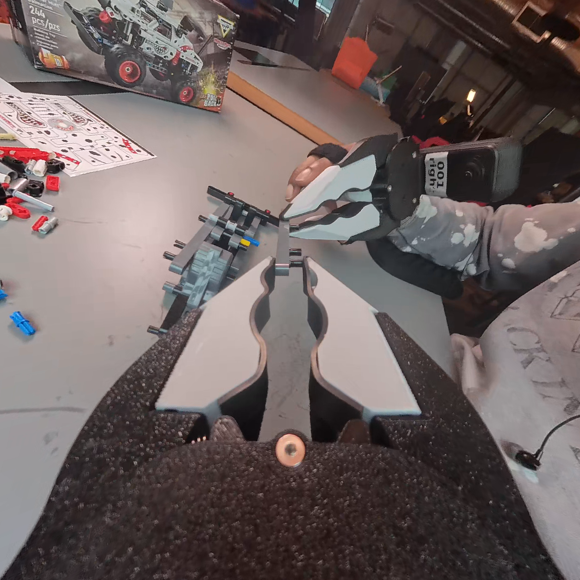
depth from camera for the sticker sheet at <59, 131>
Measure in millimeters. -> 268 mm
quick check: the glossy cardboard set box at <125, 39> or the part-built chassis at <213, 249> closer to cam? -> the part-built chassis
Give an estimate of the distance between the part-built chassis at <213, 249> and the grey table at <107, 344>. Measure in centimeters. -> 9.1 cm
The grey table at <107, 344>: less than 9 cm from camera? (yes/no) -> no
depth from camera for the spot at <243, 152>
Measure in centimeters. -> 43.0 cm
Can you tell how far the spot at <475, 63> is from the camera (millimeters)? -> 3888 mm
